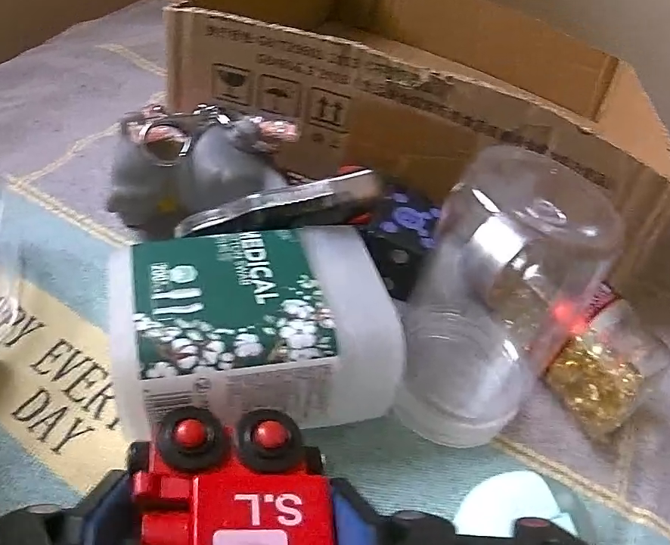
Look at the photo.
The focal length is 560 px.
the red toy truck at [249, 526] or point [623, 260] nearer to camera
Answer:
Closer: the red toy truck at [249, 526]
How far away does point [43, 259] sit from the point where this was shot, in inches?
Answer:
That's 8.4 inches.
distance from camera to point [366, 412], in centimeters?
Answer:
17.0 centimeters or so.
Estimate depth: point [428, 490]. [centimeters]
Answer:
Roughly 17.2 centimeters from the viewpoint.
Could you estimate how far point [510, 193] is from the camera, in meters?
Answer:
Maybe 0.143 meters.
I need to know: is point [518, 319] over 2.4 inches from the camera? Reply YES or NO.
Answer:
YES.
